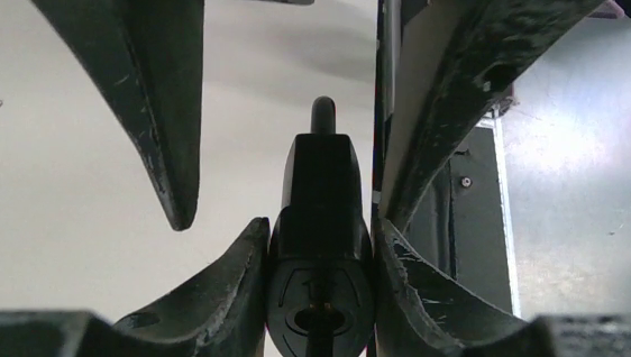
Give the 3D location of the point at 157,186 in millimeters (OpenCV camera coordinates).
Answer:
(-47, 2, 145)

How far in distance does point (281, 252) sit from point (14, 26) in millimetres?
405

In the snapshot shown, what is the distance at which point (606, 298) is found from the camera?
0.477 meters

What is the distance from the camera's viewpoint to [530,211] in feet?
1.606

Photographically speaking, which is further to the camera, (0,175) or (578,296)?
(578,296)

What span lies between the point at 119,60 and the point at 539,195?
1.583 ft

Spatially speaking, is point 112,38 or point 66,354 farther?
point 112,38

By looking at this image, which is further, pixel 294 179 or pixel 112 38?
pixel 294 179

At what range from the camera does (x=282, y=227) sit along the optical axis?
119 millimetres

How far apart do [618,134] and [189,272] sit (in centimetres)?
52.2

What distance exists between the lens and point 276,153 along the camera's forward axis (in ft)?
1.422

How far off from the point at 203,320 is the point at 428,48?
3.20 inches

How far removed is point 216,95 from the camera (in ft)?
1.435

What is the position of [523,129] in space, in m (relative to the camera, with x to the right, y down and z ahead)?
(0.233, -0.055, 0.529)

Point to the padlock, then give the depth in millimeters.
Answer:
(320, 225), 118 millimeters

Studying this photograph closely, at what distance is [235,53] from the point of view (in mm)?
460

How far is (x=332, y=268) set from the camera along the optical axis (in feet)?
0.372

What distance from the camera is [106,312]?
0.348 m
